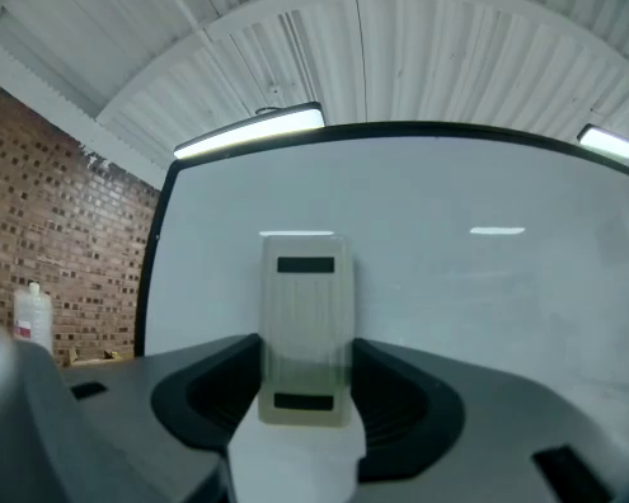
| nearest pick (the eraser at (306, 328), the point at (317, 123)) | the eraser at (306, 328) |
| the point at (281, 197) z distance from camera | 14 centimeters |
| depth to the point at (154, 234) | 17 centimeters |
| the point at (239, 308) depth from viewpoint | 13 centimeters |
| the point at (158, 90) depth from viewpoint | 94 centimeters |
| depth at the point at (352, 98) | 117 centimeters |
| the point at (175, 154) depth (from camera) | 117 centimeters |
| estimated 3D distance, the eraser at (306, 328) to the point at (352, 98) | 162 centimeters |
